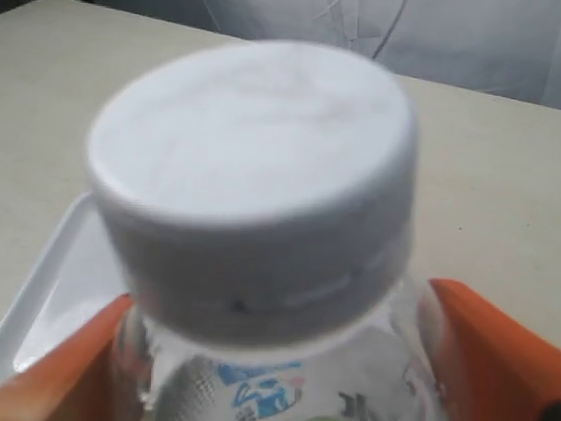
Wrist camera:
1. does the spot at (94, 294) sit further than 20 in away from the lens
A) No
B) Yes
A)
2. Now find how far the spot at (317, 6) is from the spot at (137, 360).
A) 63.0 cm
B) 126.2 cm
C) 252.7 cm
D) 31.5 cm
A)
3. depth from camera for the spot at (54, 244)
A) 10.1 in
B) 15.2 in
B)
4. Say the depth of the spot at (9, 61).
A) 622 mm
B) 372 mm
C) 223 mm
A)
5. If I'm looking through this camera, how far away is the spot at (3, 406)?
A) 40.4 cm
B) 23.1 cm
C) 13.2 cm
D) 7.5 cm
D)
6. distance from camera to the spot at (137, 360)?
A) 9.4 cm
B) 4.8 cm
A)
